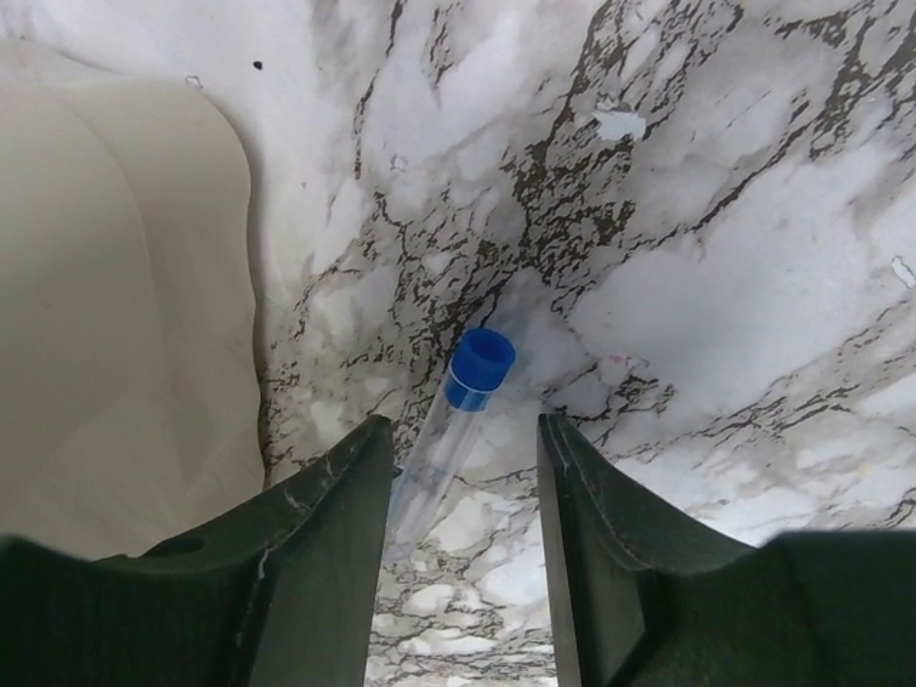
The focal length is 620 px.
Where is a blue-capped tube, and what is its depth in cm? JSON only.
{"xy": [485, 354], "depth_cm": 13.7}
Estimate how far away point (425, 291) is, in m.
0.144
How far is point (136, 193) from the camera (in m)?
0.102
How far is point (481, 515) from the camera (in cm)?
17.6
